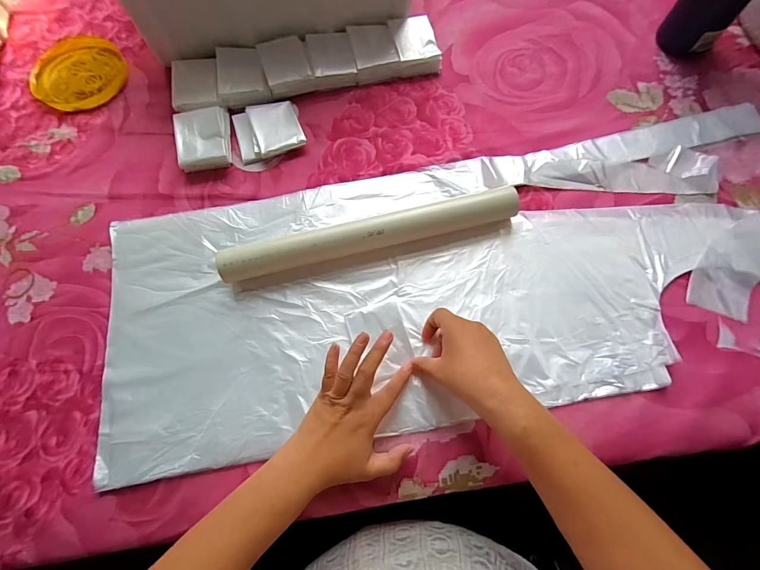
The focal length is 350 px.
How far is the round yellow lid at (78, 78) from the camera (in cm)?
53.6
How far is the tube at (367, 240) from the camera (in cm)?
41.8
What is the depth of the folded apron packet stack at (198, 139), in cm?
48.0
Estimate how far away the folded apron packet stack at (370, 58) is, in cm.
52.9
